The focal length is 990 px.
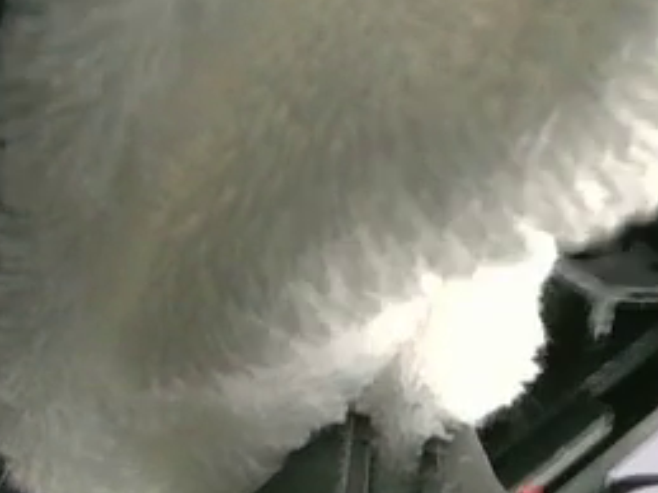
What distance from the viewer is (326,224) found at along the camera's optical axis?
0.359 ft

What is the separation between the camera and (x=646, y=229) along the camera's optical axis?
330 millimetres

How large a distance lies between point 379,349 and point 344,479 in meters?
0.020

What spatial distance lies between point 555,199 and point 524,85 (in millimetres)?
12

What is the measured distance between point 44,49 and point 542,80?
0.152ft

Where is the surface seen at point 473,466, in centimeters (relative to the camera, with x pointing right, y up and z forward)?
(1.6, -2.4, 10.8)

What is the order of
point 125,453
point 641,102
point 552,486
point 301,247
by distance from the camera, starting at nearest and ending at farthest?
point 641,102 < point 301,247 < point 125,453 < point 552,486

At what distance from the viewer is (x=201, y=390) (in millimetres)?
122

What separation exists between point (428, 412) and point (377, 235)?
2.8 cm

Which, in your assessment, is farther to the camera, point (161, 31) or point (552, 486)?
point (552, 486)

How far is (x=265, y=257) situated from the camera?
0.367 feet

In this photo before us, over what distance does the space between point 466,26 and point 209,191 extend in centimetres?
3.4

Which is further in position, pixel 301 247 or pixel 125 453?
pixel 125 453

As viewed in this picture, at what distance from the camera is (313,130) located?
4.24 inches

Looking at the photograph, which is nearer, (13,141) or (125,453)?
(13,141)

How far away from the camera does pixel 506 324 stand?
0.415 feet

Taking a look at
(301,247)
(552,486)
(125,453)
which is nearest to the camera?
(301,247)

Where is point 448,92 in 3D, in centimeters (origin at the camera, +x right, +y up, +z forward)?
(1.2, 1.6, 10.1)

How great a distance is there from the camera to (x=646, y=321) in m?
0.268

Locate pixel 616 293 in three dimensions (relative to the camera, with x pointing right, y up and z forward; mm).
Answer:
(75, -12, 254)

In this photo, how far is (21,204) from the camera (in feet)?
0.347

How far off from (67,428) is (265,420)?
0.027 metres

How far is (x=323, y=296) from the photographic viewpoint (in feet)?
0.369
